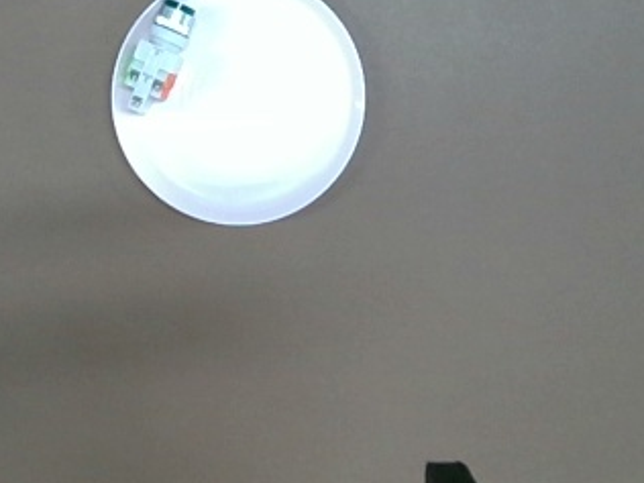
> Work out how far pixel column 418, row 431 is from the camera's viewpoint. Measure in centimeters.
63.4 centimeters
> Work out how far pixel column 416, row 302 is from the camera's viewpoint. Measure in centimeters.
61.4 centimeters
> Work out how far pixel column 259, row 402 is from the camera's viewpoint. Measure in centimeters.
62.3 centimeters
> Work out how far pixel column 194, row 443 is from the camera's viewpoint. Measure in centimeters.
62.6 centimeters
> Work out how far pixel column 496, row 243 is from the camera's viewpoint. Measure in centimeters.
60.9 centimeters
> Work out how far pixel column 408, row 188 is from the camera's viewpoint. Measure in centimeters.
59.8 centimeters
